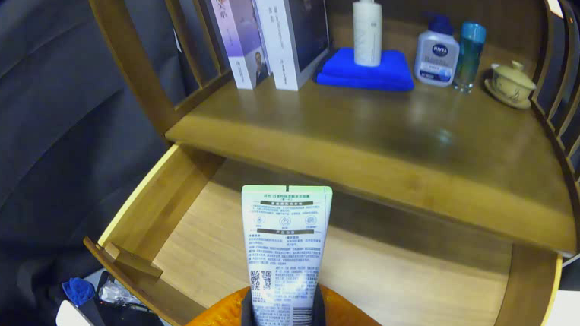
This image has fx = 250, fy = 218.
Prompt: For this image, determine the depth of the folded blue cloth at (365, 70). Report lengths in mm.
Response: Depth: 330 millimeters.

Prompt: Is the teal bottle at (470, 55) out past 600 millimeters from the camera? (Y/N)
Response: N

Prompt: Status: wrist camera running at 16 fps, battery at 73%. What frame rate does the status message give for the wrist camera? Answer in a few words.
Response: 16 fps

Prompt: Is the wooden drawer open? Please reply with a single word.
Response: Yes

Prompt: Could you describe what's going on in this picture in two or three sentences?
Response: A gripper with orange parts holds a white printed package over an open, mostly bare wooden drawer. On the wooden surface above are two upright boxes, a folded blue cloth, several bottles and a small lidded pot. Dark fabric fills the left side of the view.

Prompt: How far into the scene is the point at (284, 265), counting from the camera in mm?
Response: 108 millimeters, roughly.

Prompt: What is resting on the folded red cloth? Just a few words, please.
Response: The cloth is blue; a white bottle is on it.

